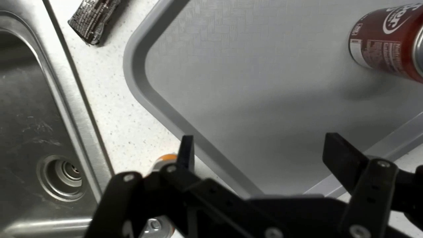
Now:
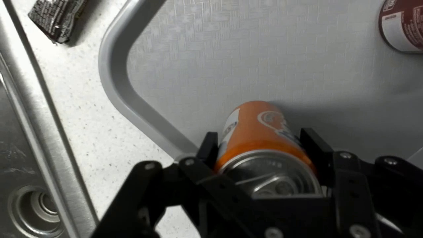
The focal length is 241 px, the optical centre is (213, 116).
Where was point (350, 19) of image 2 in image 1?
[326, 37]
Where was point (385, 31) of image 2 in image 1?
[351, 50]
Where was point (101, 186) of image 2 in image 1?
[121, 159]
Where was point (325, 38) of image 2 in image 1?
[305, 51]
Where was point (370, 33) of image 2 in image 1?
[341, 49]
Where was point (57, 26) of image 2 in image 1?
[90, 32]
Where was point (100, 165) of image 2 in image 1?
[121, 143]
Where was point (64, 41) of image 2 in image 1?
[95, 43]
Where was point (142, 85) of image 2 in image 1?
[157, 81]
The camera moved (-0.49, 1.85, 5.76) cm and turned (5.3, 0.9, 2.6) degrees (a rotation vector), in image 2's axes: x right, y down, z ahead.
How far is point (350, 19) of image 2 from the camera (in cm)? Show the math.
Same point in image 1: (326, 37)
Lens distortion: small
Corrected for the turn = (326, 37) rotated by (-5.3, -0.9, -2.6) degrees = (315, 57)
Disparity in y = 57 - 19 = 38 px
Pixels from centre = 57 - 116 = -59 px
Depth = (focal length × move down - pixels from centre × move ahead) / disparity = (241 × 1.85 - (-59) × 5.76) / 38 = (445.85 - (-339.84)) / 38 = 785.69 / 38 = 20.7 cm
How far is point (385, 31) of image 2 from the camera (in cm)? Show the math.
Same point in image 1: (351, 50)
Lens distortion: small
Corrected for the turn = (351, 50) rotated by (-5.3, -0.9, -2.6) degrees = (341, 68)
Disparity in x = 341 - 385 = -44 px
Pixels from centre = 341 - 213 = 128 px
Depth = (focal length × move right - pixels from centre × move ahead) / disparity = (241 × (-0.49) - 128 × 5.76) / (-44) = (-118.09 - 737.28) / (-44) = -855.37 / (-44) = 19.4 cm
